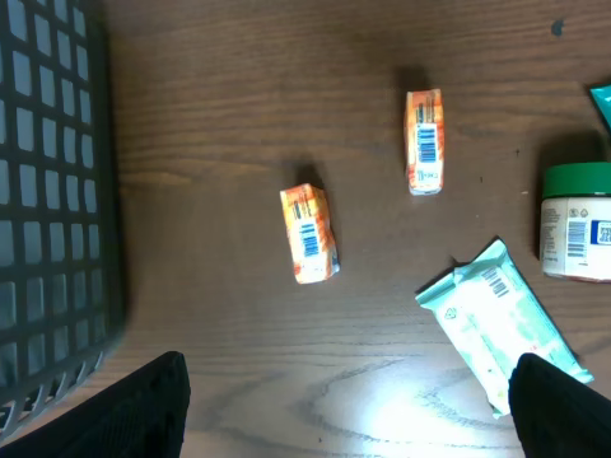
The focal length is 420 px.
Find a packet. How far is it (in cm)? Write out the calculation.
Location: (483, 303)
Endpoints: (466, 361), (543, 311)
Apparent span = sqrt((543 - 466)^2 + (361 - 311)^2) = 92 px
Real span: about 7.4 cm
Distance = focal length * real span / apparent span = 420 * 7.4 / 92 = 33.8 cm
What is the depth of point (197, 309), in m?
0.38
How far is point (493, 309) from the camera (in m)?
0.33
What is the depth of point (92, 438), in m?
0.06
